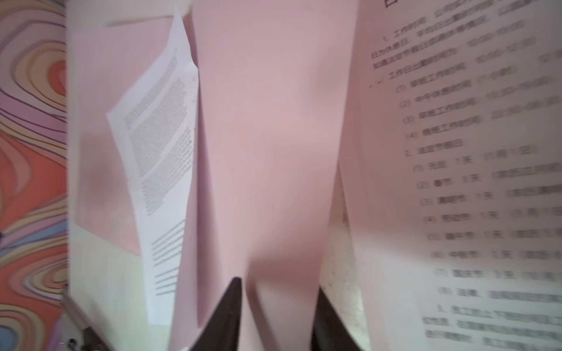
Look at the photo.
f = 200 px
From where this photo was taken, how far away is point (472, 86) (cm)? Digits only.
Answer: 10.9
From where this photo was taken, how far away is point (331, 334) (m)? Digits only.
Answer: 0.060
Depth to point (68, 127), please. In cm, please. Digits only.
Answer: 49.9
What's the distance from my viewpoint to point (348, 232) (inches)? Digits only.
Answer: 5.7
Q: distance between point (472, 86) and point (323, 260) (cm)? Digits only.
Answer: 13.7
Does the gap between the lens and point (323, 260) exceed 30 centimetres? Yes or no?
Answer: No
